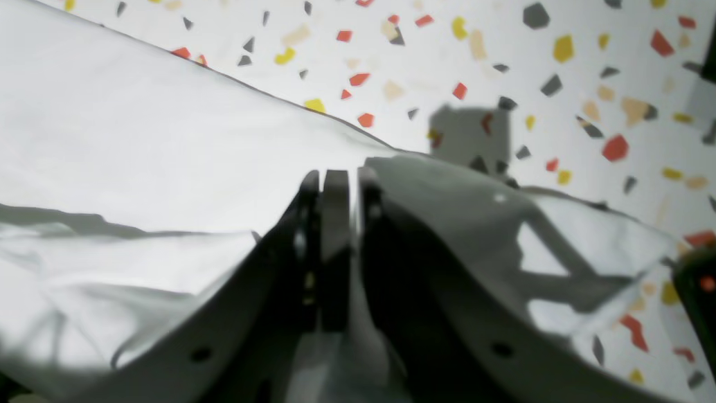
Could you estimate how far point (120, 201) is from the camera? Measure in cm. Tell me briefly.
From the lens, point (120, 201) is about 23.4 centimetres away.

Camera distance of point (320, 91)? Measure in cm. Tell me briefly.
Relative to the camera, point (320, 91) sits at a depth of 23.4 centimetres.

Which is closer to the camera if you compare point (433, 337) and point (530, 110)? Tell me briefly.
Comparing point (433, 337) and point (530, 110), the smaller distance from the camera belongs to point (433, 337).

